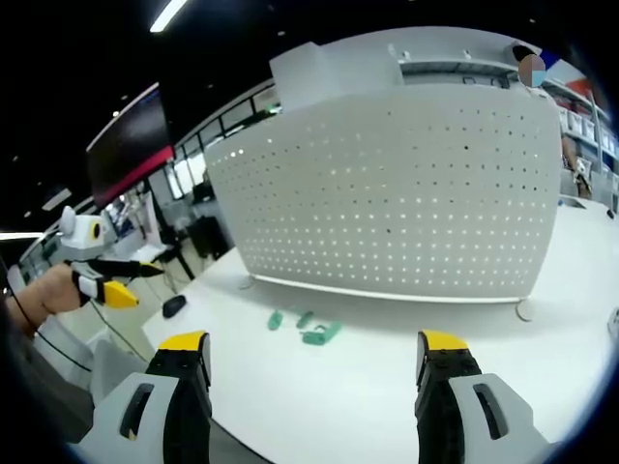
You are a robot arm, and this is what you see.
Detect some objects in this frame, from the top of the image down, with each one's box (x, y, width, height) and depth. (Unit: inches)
white perforated board: [206, 84, 355, 216], 9.9 in
black computer mouse: [162, 295, 25, 24], 19.2 in
green plastic part: [268, 310, 15, 21], 15.8 in
green plastic part: [296, 311, 18, 18], 15.5 in
green plastic part: [303, 322, 39, 24], 13.2 in

